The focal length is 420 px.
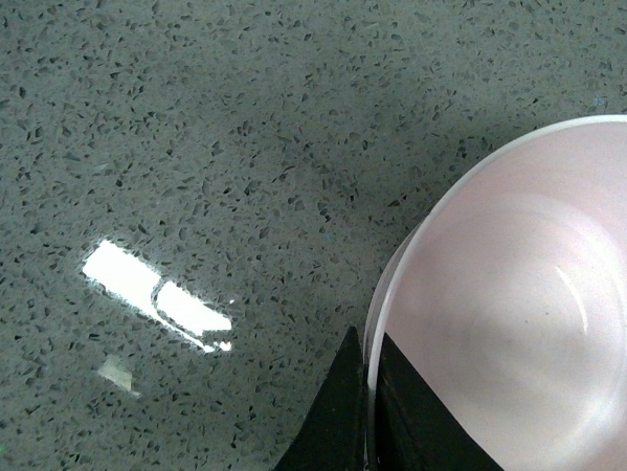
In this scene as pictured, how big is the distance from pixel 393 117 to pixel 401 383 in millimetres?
84

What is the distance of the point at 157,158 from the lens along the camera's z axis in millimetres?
124

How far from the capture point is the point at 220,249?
12.5 cm

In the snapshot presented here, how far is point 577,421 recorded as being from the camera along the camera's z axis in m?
0.131

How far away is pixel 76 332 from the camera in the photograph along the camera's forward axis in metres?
0.121

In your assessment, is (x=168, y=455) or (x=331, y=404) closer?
(x=331, y=404)

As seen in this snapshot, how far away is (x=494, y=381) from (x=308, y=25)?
0.413 feet

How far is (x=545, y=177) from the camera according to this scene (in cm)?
11.6

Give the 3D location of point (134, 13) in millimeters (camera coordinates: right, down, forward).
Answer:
(-53, -66, 125)

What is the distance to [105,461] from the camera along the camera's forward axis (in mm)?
121

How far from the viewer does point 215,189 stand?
12.5 cm

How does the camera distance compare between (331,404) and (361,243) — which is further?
(361,243)

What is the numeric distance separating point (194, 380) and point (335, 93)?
3.81 inches

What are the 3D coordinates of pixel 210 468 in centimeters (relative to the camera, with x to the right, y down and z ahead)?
(-3.1, 7.0, 12.3)

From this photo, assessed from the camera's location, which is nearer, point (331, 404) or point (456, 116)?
point (331, 404)

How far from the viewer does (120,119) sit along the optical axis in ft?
0.406

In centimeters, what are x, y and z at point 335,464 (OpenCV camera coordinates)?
(0.3, 3.4, 6.0)

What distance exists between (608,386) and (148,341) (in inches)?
5.77

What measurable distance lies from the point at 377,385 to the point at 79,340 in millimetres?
90

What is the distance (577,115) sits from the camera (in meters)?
0.135
